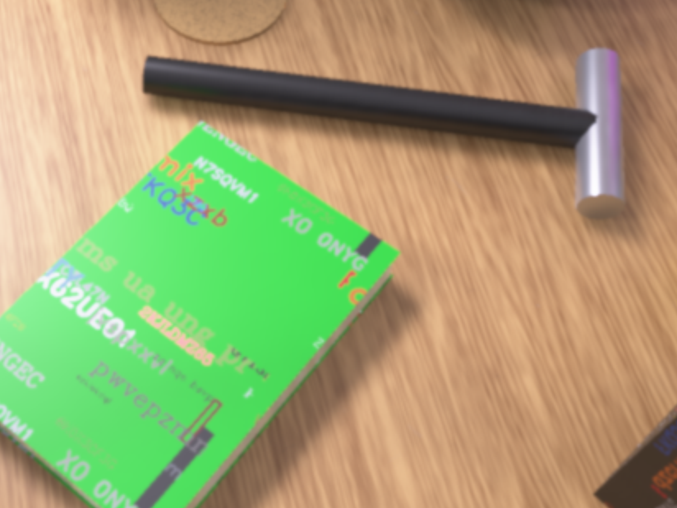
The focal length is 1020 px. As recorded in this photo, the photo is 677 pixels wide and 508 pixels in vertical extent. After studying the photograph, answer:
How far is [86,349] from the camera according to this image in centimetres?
52.8

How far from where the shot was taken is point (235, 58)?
672 millimetres

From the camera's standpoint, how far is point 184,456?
1.659 feet

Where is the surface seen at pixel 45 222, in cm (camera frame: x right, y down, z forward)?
(-17.5, -1.9, 59.6)

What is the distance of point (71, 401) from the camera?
51.3cm

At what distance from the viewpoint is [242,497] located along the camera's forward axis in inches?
20.73

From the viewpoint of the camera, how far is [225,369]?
0.531 meters

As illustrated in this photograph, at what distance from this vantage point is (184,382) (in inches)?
20.68

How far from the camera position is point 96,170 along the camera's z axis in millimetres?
618

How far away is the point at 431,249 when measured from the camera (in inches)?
24.14
